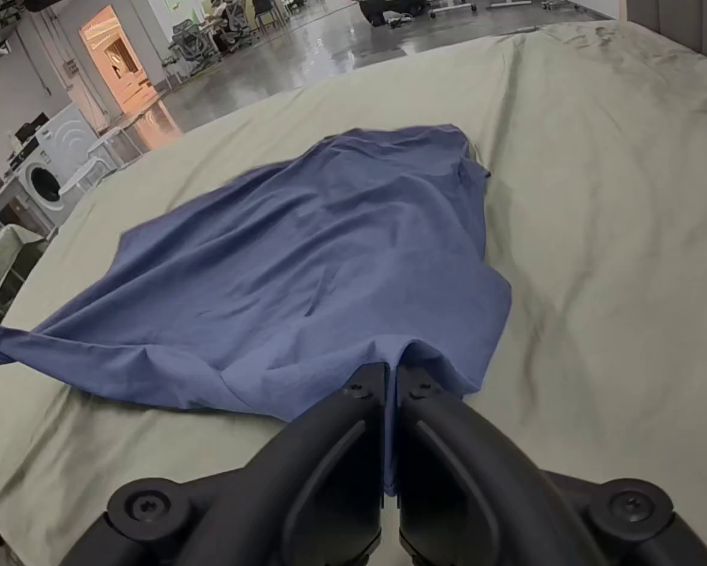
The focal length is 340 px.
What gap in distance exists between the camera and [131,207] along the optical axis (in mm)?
717

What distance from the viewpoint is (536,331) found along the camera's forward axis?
245 mm

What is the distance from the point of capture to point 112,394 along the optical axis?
1.077ft

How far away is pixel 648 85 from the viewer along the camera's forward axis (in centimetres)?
35.7

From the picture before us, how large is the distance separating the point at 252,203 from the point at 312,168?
0.324ft

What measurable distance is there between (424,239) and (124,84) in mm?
8456

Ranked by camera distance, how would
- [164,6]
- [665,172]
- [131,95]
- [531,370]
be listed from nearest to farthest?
[531,370]
[665,172]
[164,6]
[131,95]

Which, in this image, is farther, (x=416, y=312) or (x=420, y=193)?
(x=420, y=193)

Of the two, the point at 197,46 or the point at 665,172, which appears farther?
the point at 197,46

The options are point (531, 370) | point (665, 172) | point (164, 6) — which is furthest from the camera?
point (164, 6)

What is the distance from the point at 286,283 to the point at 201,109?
378.2 cm

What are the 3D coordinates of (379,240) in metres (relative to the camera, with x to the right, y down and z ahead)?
(0.025, -0.040, 0.323)

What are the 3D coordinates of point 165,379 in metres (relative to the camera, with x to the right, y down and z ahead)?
(-0.193, 0.104, 0.315)

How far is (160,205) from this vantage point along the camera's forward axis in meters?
0.64

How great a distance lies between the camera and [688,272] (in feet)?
0.67

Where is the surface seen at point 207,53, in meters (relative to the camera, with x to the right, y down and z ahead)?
(-2.852, -4.080, 5.003)

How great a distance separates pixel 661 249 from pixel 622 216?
2.15 inches

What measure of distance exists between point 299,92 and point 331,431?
903mm

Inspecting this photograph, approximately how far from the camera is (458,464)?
6.7 centimetres

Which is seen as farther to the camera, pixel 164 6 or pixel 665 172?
pixel 164 6

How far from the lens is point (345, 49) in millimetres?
2760

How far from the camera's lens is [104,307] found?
39.7 cm

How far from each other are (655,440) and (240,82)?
4312 mm
